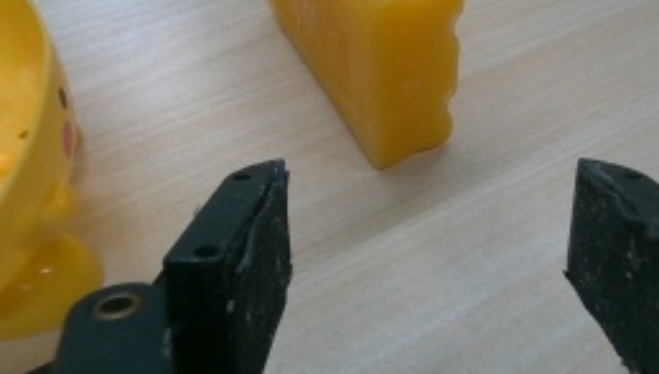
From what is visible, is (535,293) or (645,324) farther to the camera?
(535,293)

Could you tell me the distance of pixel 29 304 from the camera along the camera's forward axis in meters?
0.154

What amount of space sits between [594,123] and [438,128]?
0.235 ft

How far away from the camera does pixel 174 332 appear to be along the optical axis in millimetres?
72

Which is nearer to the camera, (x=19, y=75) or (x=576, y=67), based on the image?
(x=19, y=75)

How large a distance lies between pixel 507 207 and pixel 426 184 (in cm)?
2.9

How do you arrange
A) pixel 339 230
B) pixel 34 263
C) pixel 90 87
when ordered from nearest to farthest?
pixel 34 263
pixel 339 230
pixel 90 87

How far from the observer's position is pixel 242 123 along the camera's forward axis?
0.691ft

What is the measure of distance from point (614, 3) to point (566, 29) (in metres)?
0.037

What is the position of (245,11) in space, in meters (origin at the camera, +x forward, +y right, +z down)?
(0.256, -0.038, -0.081)

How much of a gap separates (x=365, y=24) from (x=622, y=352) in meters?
0.097

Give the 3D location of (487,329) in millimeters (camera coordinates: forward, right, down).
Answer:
(155, 45, 41)

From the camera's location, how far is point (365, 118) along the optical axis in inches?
6.93

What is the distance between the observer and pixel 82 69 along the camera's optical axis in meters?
0.232

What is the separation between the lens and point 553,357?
150 millimetres

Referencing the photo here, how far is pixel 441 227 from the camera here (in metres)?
0.178

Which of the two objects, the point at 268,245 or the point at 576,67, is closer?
the point at 268,245

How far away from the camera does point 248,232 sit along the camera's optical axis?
8.0 centimetres

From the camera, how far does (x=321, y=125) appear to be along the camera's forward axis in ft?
0.682

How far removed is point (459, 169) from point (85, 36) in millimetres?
170

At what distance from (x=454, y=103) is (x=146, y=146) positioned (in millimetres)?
116

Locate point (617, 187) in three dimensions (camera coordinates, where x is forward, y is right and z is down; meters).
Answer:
(0.084, 0.046, 0.000)

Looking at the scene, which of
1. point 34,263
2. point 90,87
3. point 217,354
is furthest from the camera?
point 90,87
